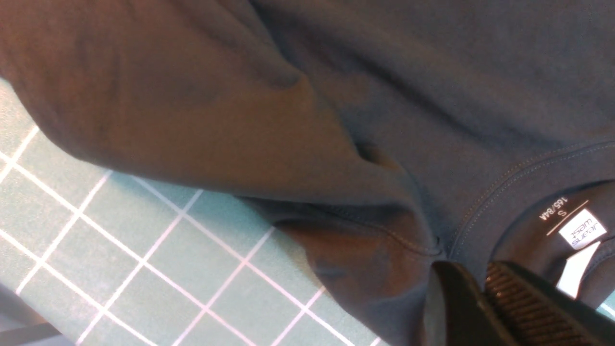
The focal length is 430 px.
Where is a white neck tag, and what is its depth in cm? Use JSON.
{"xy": [584, 230], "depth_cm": 25.6}
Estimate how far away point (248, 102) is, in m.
0.253
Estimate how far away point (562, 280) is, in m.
0.257
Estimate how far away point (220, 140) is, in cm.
25.5
